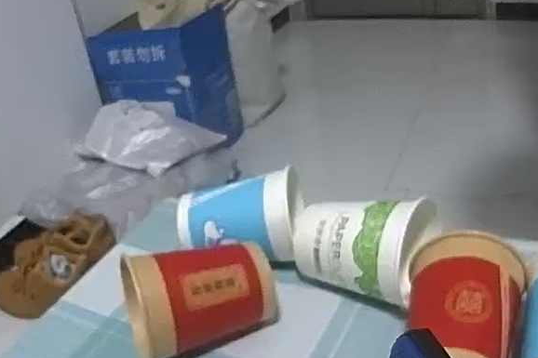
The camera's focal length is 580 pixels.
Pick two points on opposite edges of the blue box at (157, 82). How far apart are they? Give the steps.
True size ≈ 34.5 cm
Edges: (99, 93), (232, 70)
Size in the image = sqrt((232 - 99)^2 + (93 - 70)^2) = 135 px
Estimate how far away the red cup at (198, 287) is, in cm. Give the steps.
True size ≈ 5.6 cm
Edges: (192, 250), (208, 345)
Size in the image = sqrt((208 - 192)^2 + (345 - 250)^2) = 96 px
Depth = focal length * true size / size in the image = 580 * 5.6 / 96 = 33.8 cm
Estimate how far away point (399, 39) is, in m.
2.07
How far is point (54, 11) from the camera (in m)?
1.32
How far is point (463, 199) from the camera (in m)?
1.10
